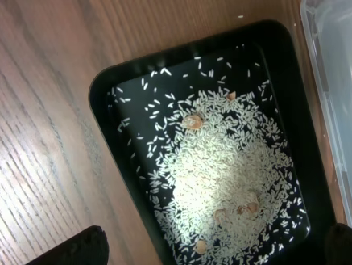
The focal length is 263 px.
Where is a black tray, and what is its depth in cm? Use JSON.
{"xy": [108, 89], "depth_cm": 23.0}
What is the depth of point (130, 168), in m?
0.25
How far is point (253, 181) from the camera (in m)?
0.30
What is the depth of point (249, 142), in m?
0.29
